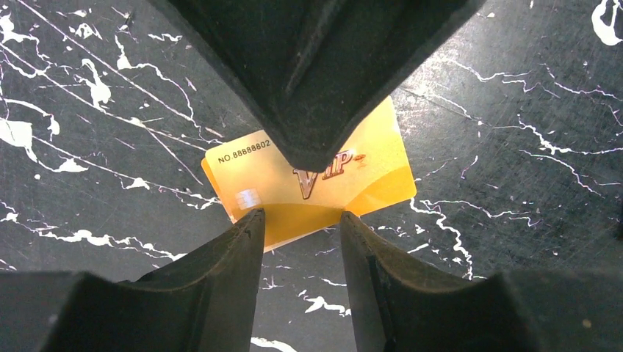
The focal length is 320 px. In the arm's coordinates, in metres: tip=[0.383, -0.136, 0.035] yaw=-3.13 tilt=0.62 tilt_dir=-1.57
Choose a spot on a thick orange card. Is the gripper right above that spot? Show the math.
Thick orange card: pixel (364, 182)
Where the gripper would land: (300, 215)
Error right in the picture ≈ 0.030 m
Error up in the picture ≈ 0.017 m
Picture right, in the arm's axes = (cos(yaw), sin(yaw)) = (cos(-3.13), sin(-3.13)) = (-1.000, -0.012)
Picture up, in the arm's axes = (-sin(yaw), cos(yaw)) = (0.012, -1.000)
Move = error right * picture right + error up * picture up = 0.030 * (-1.000, -0.012) + 0.017 * (0.012, -1.000) = (-0.030, -0.017) m
Target = tip + move = (0.383, -0.136) + (-0.030, -0.017) = (0.353, -0.153) m
Length of the move = sqrt((-0.030)^2 + (-0.017)^2) = 0.034 m
Lined up (within 0.02 m)? 0.034 >= 0.02, so no
